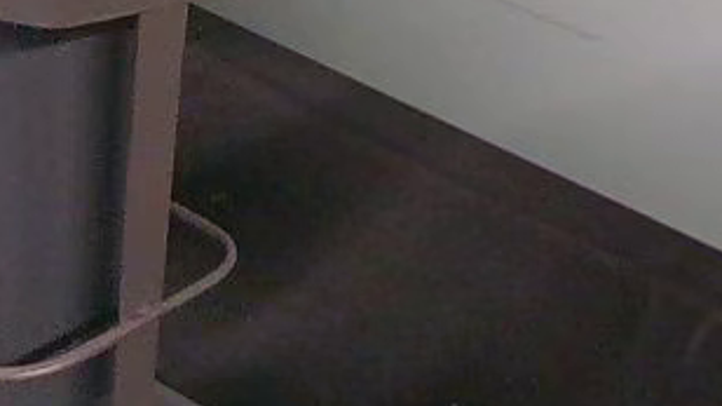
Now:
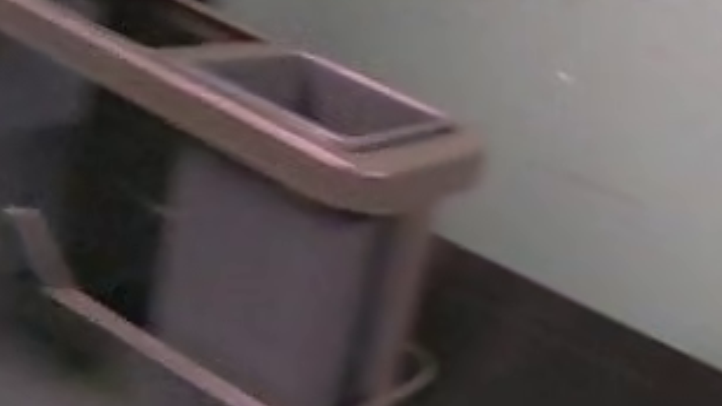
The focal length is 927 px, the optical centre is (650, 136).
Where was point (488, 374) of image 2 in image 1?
[382, 240]
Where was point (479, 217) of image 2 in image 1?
[407, 47]
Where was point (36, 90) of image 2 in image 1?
out of view
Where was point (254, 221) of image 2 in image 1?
out of view
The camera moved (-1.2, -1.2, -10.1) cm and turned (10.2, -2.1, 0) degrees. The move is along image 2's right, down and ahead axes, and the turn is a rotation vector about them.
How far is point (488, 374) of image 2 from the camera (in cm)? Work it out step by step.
Match in image 1: (382, 240)
Lens distortion: small
With the camera's turn undone = (382, 240) rotated by (-10.2, 2.1, 0) degrees = (409, 410)
Shift in x = 409 - 488 = -79 px
Pixels from centre = 409 - 650 = -241 px
Depth = (focal length * move right - pixels from centre * move ahead) / shift = (927 * (-1.2) - (-241) * (-10.1)) / (-79) = (-1112.4 - 2434.1) / (-79) = -3546.5 / (-79) = 44.9 cm
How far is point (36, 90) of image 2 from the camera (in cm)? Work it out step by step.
Match in image 1: out of view, so can't triangulate
Depth: about 31.5 cm
